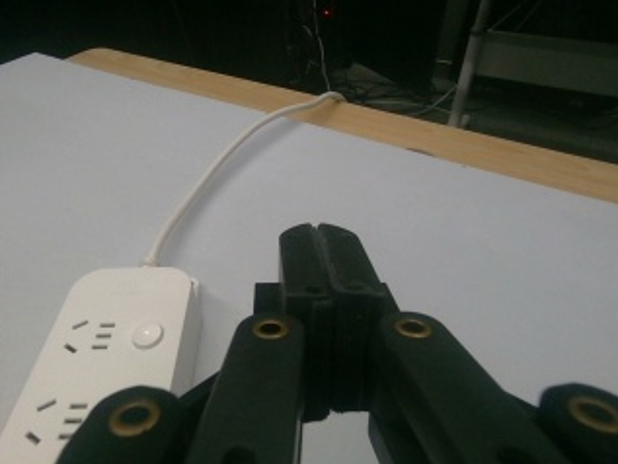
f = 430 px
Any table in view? Yep.
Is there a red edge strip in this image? Nope.
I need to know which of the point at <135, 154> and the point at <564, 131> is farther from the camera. The point at <564, 131>.
